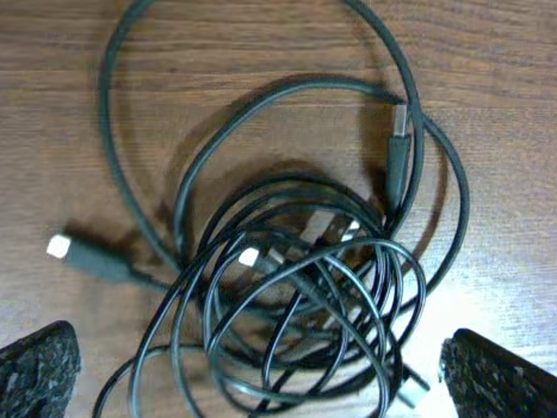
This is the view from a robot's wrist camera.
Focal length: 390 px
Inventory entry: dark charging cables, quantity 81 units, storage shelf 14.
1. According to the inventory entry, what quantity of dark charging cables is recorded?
81 units
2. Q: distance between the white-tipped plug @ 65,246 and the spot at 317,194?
4.1in
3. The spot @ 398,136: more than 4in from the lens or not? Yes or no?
yes
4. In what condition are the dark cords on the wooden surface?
They are looped together in a loose tangle.
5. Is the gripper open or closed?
It is open.
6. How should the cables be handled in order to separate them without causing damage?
Loosen the loops gently and avoid pulling hard on the connectors.
